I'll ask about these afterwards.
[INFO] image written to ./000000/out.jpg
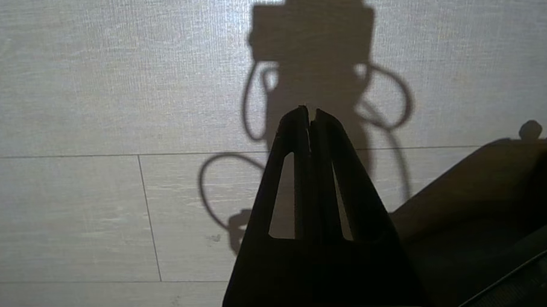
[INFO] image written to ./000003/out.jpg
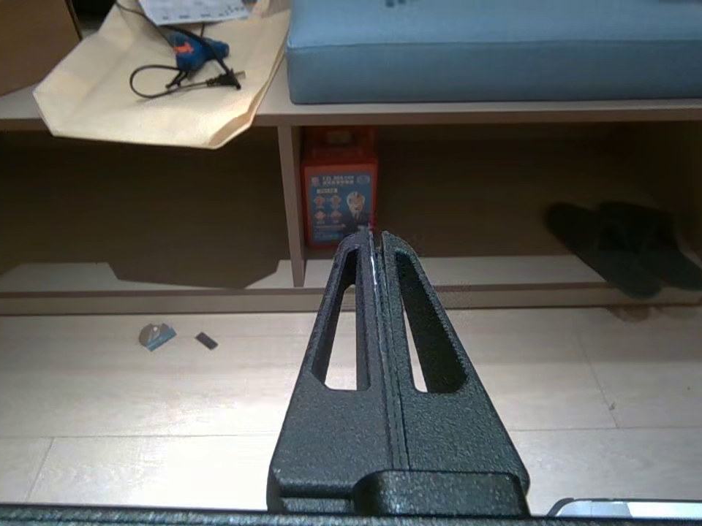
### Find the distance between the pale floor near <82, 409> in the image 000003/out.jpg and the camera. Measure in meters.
0.792 meters

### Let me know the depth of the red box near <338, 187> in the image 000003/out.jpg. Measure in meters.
0.881 meters

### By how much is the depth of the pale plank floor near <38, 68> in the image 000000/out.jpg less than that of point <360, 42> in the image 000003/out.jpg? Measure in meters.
0.174 meters

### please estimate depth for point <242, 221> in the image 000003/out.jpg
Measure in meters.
1.012 meters

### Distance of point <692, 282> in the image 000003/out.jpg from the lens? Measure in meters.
0.893 meters

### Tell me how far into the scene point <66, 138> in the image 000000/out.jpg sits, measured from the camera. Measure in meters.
0.480 meters

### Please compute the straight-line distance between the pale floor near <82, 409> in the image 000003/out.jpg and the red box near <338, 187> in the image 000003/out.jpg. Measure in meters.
0.592 meters

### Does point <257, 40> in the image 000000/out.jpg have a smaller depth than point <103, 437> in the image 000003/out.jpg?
Yes

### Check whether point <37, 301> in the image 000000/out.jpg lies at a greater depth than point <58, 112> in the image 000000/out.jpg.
Yes

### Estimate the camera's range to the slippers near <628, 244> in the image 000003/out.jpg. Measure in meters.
0.956 meters

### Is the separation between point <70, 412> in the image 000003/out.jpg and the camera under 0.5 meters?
No

